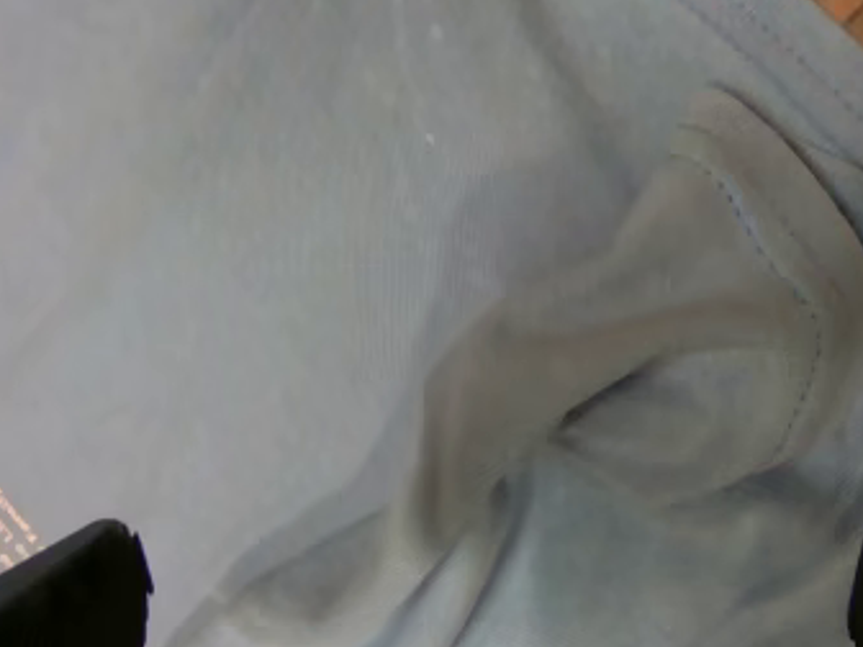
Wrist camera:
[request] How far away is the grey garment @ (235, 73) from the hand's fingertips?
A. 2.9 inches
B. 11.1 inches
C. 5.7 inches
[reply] C. 5.7 inches
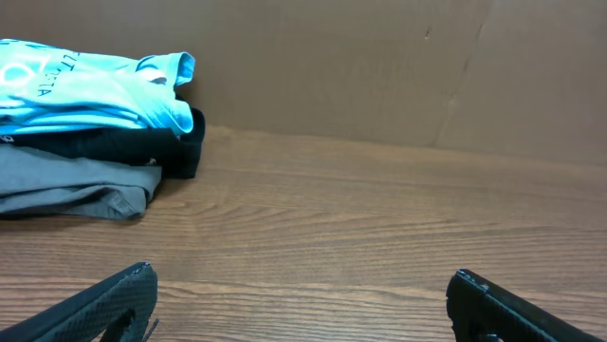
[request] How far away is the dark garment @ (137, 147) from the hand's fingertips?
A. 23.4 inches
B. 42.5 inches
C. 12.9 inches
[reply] C. 12.9 inches
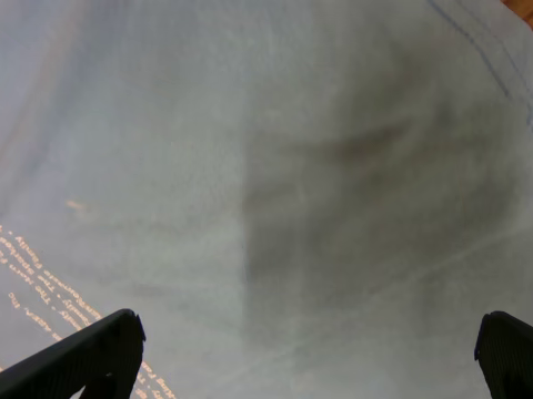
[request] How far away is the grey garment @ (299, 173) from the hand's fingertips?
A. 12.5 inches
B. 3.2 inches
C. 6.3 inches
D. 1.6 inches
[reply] B. 3.2 inches
